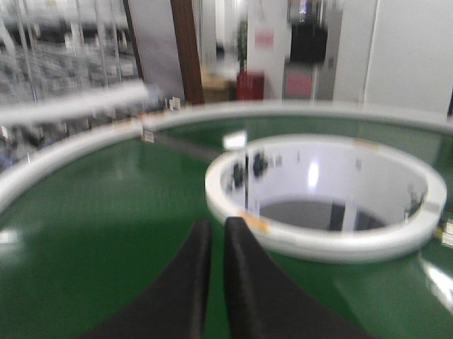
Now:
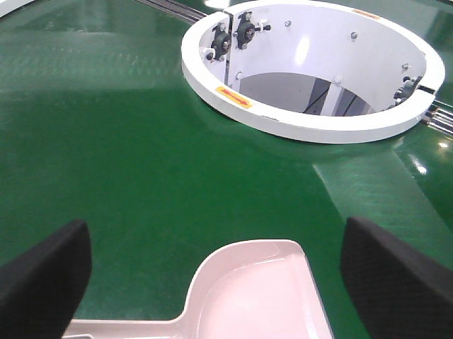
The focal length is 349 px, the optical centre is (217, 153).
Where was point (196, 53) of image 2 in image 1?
[218, 185]
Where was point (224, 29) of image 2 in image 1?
[241, 165]
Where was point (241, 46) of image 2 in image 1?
[257, 178]
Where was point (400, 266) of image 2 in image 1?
on the gripper
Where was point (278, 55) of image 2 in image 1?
[291, 184]
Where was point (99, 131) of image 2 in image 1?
[133, 260]
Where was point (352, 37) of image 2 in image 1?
[357, 166]
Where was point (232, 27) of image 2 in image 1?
[248, 163]
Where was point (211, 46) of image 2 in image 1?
[231, 179]
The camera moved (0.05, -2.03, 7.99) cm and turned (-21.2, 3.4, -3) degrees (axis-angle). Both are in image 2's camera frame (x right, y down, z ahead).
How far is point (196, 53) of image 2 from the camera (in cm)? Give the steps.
In image 1: (218, 185)
Lens distortion: small
Corrected for the turn = (218, 185) rotated by (21.2, -3.4, 3) degrees = (198, 53)
Parallax in x = 198 - 196 = 2 px, too small to triangulate
Depth ≈ 76.4 cm
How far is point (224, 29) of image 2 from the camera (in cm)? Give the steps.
In image 1: (241, 165)
Lens distortion: small
Corrected for the turn = (241, 165) rotated by (21.2, -3.4, 3) degrees = (224, 32)
Parallax in y = 32 - 29 = 3 px, too small to triangulate
Depth ≈ 93.2 cm
